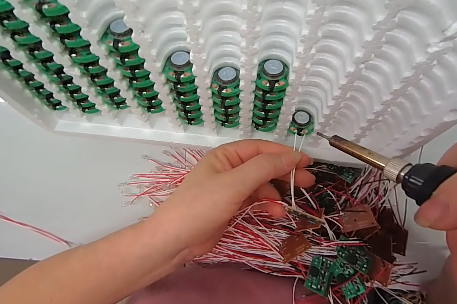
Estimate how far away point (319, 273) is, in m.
0.191
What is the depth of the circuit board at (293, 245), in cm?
20.6
